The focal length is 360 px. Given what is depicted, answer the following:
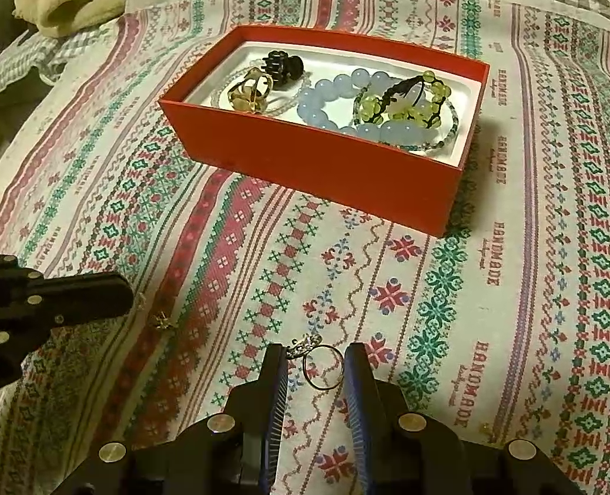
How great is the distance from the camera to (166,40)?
15.11 inches

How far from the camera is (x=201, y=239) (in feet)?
0.69

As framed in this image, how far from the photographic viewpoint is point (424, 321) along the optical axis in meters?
0.16

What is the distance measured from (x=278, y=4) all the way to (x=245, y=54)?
15.3 cm

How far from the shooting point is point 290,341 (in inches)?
6.82

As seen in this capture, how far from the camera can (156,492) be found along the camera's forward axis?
62mm

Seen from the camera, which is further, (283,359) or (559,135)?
(559,135)

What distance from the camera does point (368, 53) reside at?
20.5 centimetres

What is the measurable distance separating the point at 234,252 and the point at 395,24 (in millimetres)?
275

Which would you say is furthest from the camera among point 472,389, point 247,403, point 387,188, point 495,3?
point 495,3

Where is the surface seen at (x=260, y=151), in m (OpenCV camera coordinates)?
(-0.025, -0.054, 0.199)

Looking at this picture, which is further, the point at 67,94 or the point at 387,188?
the point at 67,94

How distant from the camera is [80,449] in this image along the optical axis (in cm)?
15.8

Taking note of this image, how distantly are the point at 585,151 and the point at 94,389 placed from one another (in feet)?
1.14

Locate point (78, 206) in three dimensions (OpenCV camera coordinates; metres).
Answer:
(-0.184, -0.035, 0.252)

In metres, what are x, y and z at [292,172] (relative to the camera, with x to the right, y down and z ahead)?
(-0.007, -0.042, 0.201)

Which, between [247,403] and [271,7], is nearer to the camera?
[247,403]

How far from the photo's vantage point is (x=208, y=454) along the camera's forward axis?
67 mm

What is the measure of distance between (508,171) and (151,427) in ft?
0.83

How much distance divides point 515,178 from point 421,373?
131mm

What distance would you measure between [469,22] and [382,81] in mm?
184

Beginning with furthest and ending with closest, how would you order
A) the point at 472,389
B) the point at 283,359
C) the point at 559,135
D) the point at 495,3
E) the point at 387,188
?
the point at 495,3
the point at 559,135
the point at 387,188
the point at 472,389
the point at 283,359

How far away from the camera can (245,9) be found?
1.116 feet
